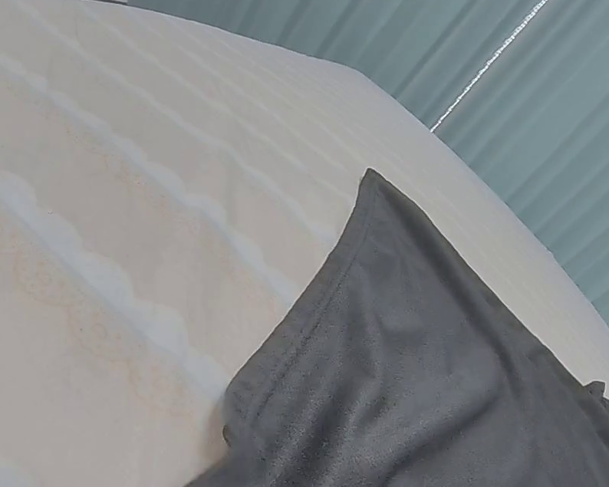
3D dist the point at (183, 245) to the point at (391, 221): 8.9 inches
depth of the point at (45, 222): 5.6 inches
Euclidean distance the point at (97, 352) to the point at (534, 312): 22.1 inches
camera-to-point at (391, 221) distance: 14.2 inches
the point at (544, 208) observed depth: 62.0 inches
